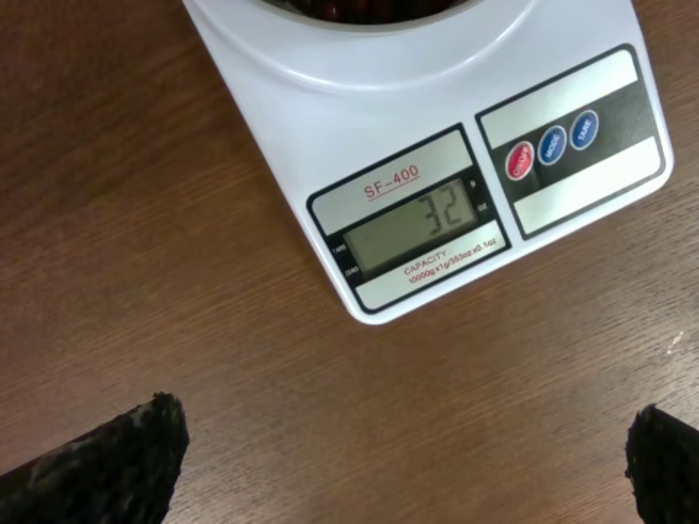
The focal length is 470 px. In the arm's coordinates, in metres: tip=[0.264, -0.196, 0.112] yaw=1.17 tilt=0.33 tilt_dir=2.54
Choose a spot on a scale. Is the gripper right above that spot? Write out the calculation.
Scale: pixel (430, 162)
Going straight down, the gripper lands at: (396, 311)
Offset right in the image ≈ 0.013 m
Offset up in the image ≈ 0.061 m
Image right, in the arm's axes = (cos(yaw), sin(yaw)) = (cos(1.17), sin(1.17)) = (0.390, 0.921)
Image up, in the arm's axes = (-sin(yaw), cos(yaw)) = (-0.921, 0.390)
Move = offset right × image right + offset up × image up = 0.013 × (0.390, 0.921) + 0.061 × (-0.921, 0.390) = (-0.051, 0.036) m
New position = tip + move = (0.264, -0.196) + (-0.051, 0.036) = (0.213, -0.160) m
Length of the move = √((-0.051)² + 0.036²) = 0.062 m
Lined up (within 0.02 m)? 0.062 ≥ 0.02, so no
